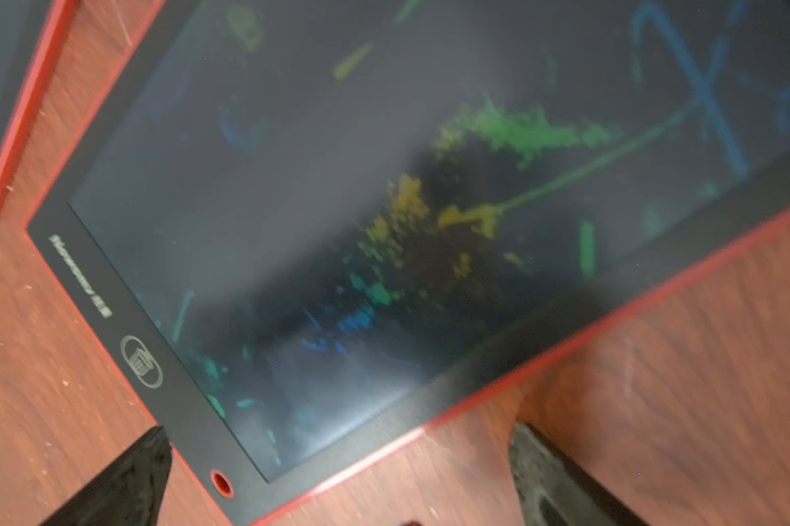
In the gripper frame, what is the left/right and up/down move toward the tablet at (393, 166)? 1 cm right and 7 cm up.
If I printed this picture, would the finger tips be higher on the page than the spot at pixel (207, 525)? Yes.
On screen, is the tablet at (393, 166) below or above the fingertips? Above.
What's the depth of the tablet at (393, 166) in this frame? 9 cm.
